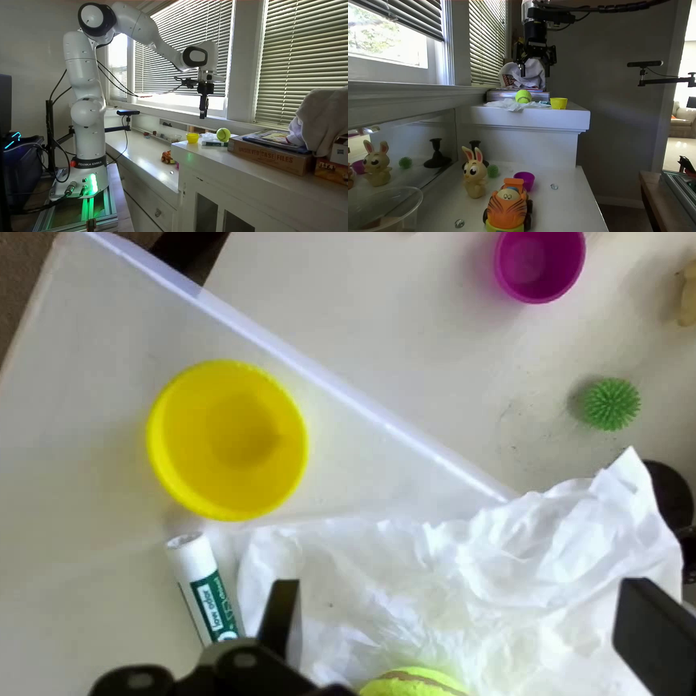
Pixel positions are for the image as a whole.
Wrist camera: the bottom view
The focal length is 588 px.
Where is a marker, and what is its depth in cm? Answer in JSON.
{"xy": [204, 591], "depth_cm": 25.5}
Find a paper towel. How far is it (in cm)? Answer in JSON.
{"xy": [515, 558], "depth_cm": 26.4}
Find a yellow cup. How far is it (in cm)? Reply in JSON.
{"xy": [227, 440], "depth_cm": 24.5}
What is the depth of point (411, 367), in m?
0.45
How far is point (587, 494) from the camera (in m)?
0.25
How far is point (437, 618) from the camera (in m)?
0.28
